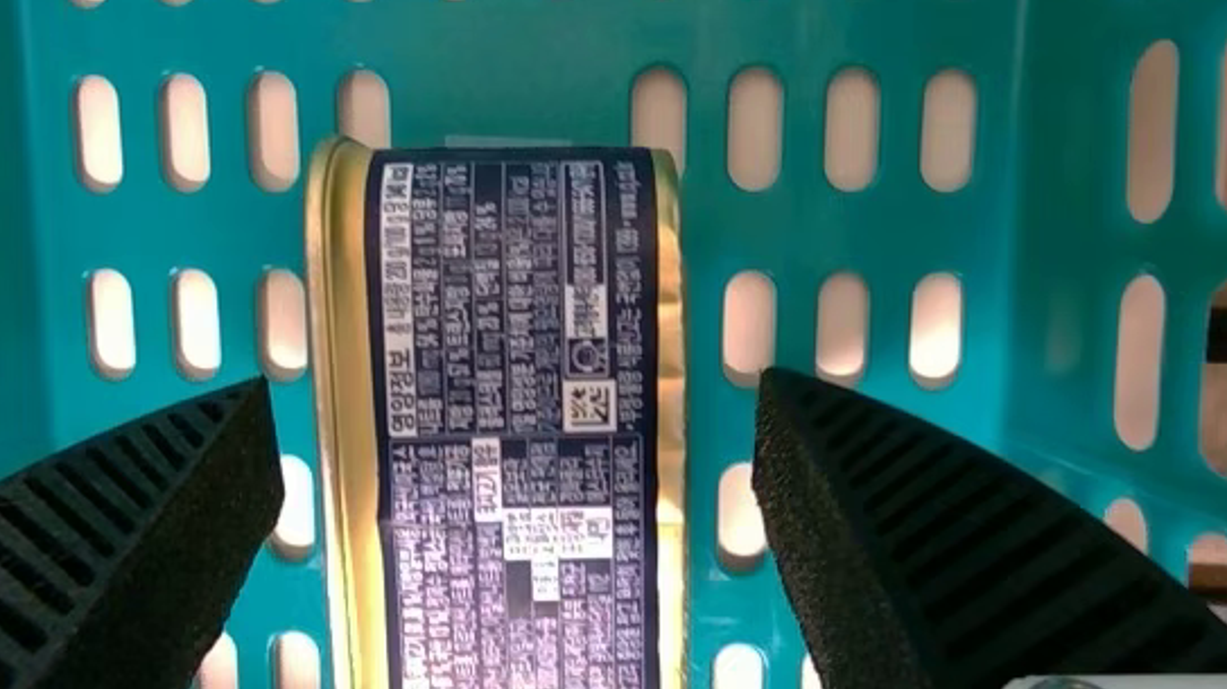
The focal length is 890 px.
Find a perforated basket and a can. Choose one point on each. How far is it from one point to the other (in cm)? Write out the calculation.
Perforated basket: pixel (1049, 197), depth ≈ 15.9 cm
Can: pixel (527, 455), depth ≈ 12.2 cm
Offset across the image ≈ 10.2 cm
Depth offset = 15.9 - 12.2 = 3.7 cm
Total distance = √(offset across the image² + depth offset²) = √(10.2² + 3.7²) = 10.9 cm
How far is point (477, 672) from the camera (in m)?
0.13
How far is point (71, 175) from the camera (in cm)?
17.4
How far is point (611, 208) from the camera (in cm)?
12.0
